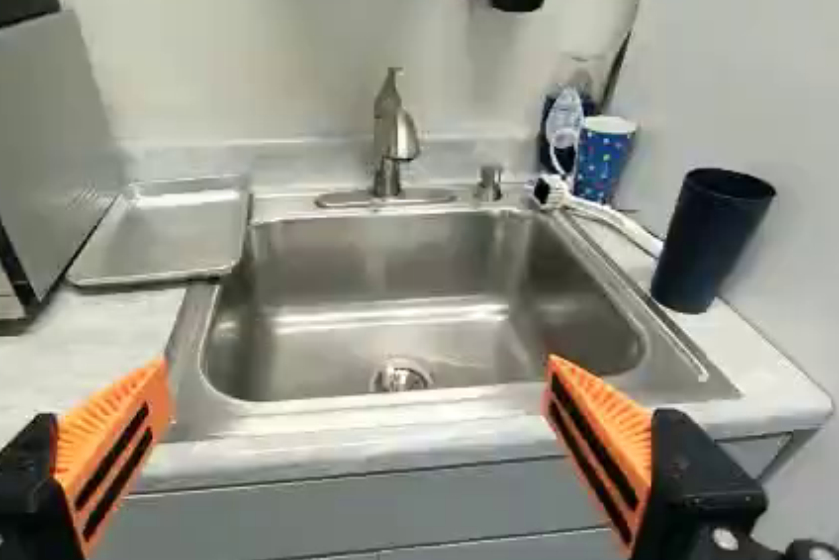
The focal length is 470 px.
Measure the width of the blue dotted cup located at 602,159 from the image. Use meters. 0.081 meters.
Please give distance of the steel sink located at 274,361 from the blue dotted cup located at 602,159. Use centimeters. 65.2 centimeters.
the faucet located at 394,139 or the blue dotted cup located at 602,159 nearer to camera The faucet.
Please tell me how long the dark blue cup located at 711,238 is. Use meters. 0.181 meters.
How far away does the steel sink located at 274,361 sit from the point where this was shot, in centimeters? 80.6 centimeters.
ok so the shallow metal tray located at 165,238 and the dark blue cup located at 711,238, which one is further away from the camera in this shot The shallow metal tray.
